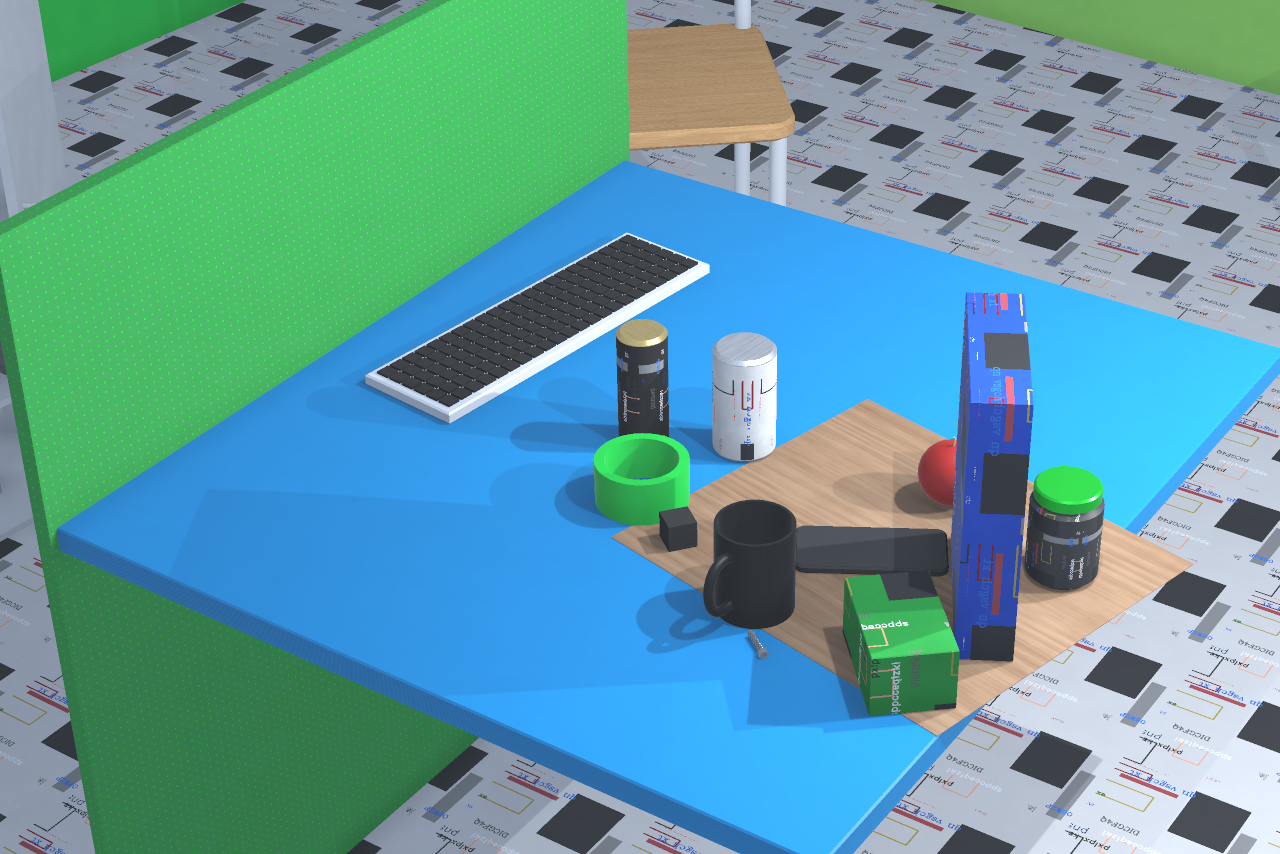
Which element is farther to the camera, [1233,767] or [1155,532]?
[1155,532]

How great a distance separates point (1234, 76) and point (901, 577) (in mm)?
3048

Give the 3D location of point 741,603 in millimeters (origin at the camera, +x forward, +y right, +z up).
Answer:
(2242, 94, -164)

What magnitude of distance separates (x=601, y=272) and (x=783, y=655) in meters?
0.735

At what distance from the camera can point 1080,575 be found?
89.93 inches

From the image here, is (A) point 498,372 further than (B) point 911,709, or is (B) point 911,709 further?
(A) point 498,372

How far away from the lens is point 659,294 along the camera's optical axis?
2.782 metres

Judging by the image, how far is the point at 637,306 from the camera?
108.55 inches

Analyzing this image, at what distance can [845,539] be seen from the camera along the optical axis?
2.361 m

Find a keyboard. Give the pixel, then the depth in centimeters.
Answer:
(535, 327), 271.1 centimeters

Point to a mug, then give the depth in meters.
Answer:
(752,565), 2.216 meters

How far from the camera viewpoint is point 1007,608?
7.132ft

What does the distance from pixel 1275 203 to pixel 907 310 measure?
6.485 ft

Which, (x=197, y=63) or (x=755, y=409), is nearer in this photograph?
(x=755, y=409)

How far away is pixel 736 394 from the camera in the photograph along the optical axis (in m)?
2.451

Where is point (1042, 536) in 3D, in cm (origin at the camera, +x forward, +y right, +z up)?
(227.0, 37.9, -10.3)

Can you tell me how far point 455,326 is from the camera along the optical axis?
2722 mm

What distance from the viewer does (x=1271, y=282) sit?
4251 mm

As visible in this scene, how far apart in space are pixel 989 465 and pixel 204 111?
3.167m
